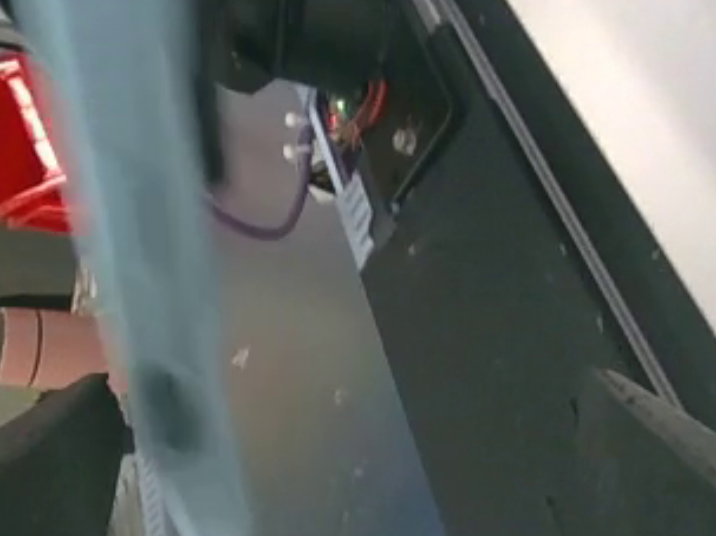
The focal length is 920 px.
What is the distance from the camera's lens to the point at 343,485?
0.50 metres

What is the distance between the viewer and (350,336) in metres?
0.52

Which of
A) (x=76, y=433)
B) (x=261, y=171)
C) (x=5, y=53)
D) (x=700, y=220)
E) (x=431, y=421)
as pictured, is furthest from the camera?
(x=5, y=53)

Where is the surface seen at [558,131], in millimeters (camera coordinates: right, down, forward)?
(87, -59, 400)

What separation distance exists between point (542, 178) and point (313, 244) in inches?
8.24

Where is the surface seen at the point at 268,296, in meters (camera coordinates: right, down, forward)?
(-0.061, 0.019, 0.627)

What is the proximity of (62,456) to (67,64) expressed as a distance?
53 mm

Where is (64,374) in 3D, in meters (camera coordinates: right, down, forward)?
(-0.237, 0.086, 0.744)

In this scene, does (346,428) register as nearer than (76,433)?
No

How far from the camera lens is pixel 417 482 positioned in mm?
446

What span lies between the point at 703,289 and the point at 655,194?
0.04m

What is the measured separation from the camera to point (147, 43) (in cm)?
9.0

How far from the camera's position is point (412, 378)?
459 millimetres

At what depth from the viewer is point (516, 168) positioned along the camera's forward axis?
0.41 meters

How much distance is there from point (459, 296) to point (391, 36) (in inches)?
6.35

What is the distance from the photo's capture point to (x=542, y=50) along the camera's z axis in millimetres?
417

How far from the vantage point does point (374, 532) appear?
1.545 feet

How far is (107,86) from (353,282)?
1.439ft

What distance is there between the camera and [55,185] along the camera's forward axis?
2.651 feet

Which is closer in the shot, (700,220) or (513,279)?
(700,220)

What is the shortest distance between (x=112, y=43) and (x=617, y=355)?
0.29 m

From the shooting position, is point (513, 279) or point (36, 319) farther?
point (36, 319)

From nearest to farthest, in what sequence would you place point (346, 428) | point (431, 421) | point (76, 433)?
1. point (76, 433)
2. point (431, 421)
3. point (346, 428)
